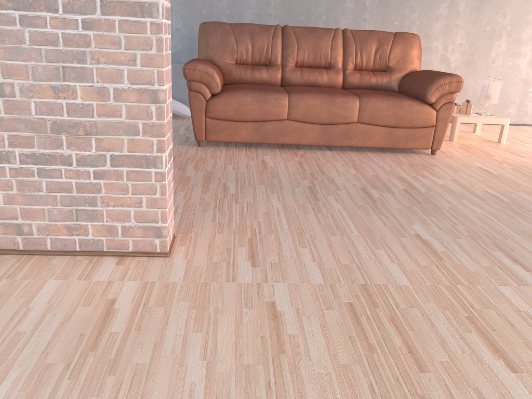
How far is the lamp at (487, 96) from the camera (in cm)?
451.4
